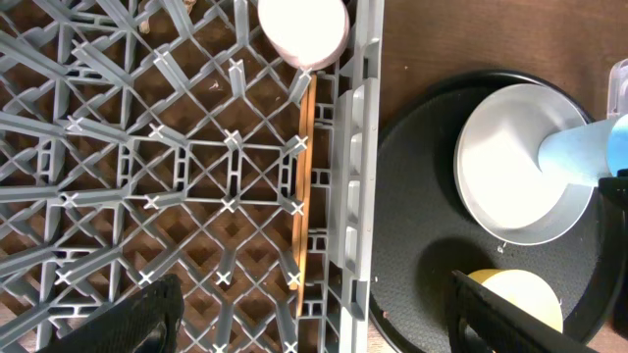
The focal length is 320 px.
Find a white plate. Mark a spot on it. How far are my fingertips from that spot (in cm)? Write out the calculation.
Where the fingertips would meet: pixel (311, 289), depth ≈ 9.5 cm
White plate: pixel (526, 206), depth ≈ 38.7 cm
Ahead = object depth − fingertip depth = 38.7 − 9.5 = 29.2 cm
Right of the fingertips ≈ 26.1 cm
Down from the fingertips ≈ 0.2 cm
Total distance = √(ahead² + right² + down²) = √(29.2² + 26.1² + 0.2²) = 39.2 cm
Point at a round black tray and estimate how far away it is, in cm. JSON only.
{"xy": [430, 240], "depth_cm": 36.5}
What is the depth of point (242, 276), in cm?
31.8
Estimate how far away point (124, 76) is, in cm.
28.9
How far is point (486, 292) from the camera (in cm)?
7.7
